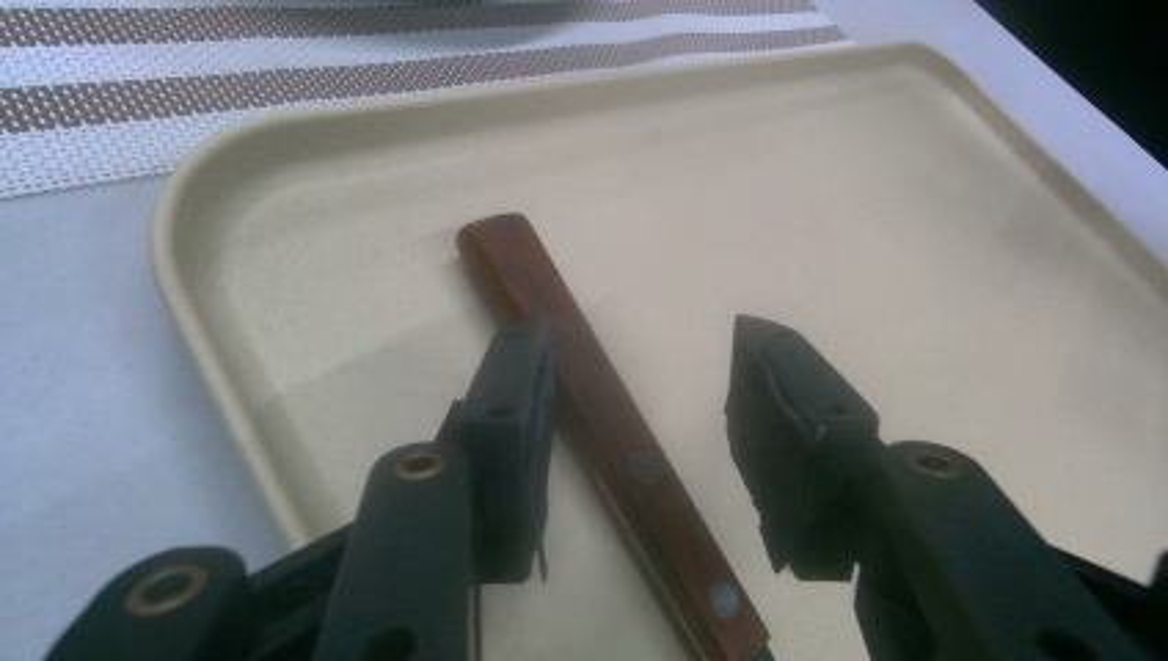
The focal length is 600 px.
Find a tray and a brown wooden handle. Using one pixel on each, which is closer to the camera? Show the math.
Tray: at (816, 191), depth ≈ 21.4 cm
Brown wooden handle: at (670, 543), depth ≈ 10.9 cm
Compare the depths: 10.9 < 21.4
Answer: brown wooden handle
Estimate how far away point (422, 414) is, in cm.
11.3
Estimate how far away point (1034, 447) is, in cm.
19.0
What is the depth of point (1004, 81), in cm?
39.3
